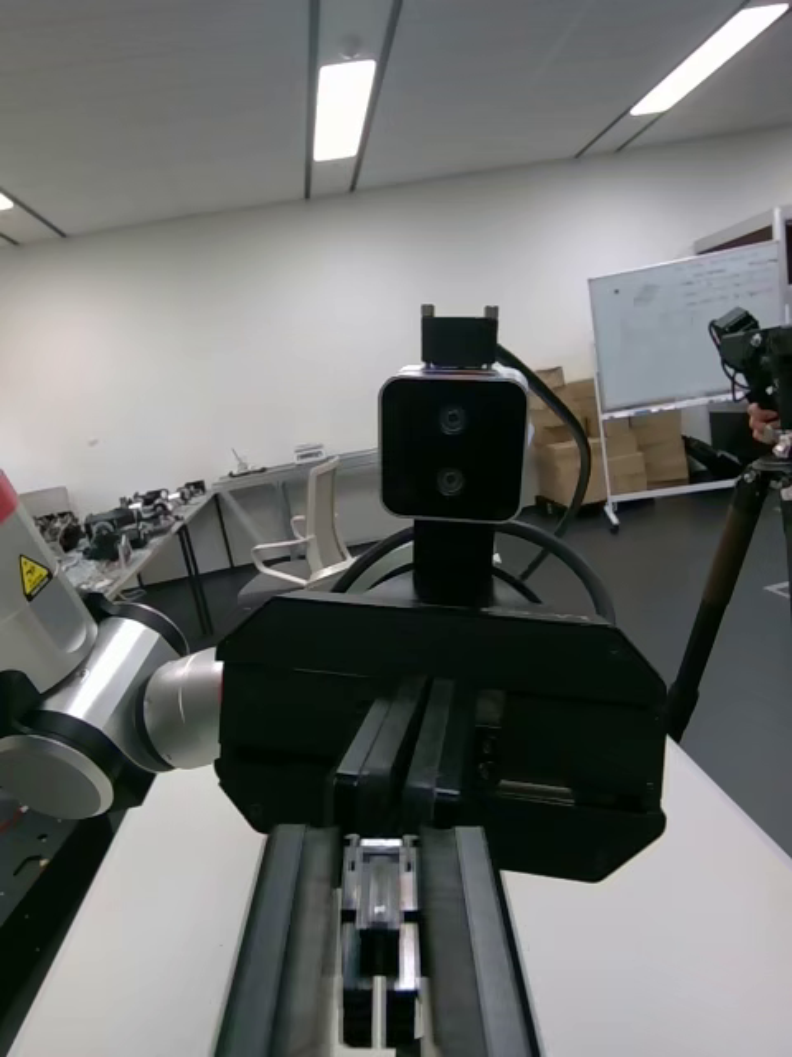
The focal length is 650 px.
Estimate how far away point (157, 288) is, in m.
4.520
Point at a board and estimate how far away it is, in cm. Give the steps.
Position in the image: (644, 336)
Opposite edges: (678, 259), (701, 394)
Size in the image = √((701 - 678)² + (394 - 259)²) = 137 px
Physical size ≈ 90.8 cm
Depth = focal length × physical size / size in the image = 650 × 90.8 / 137 = 430.8 cm
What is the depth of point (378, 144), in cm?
395.5
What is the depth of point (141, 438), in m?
4.657
